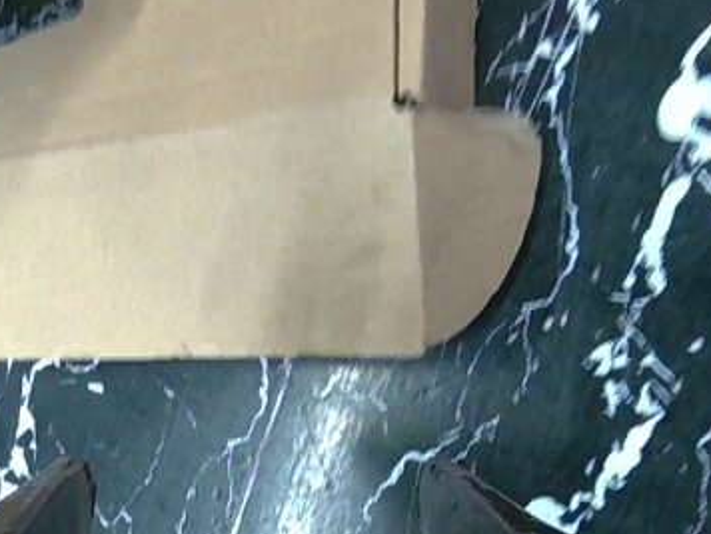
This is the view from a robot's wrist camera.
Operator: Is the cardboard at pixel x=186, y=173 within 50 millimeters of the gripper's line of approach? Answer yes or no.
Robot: Yes
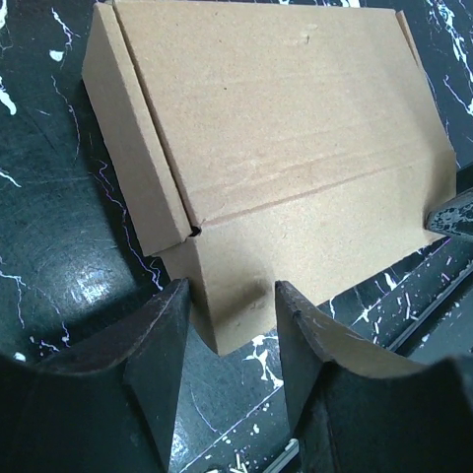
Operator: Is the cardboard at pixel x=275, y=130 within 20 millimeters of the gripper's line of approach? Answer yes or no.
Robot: No
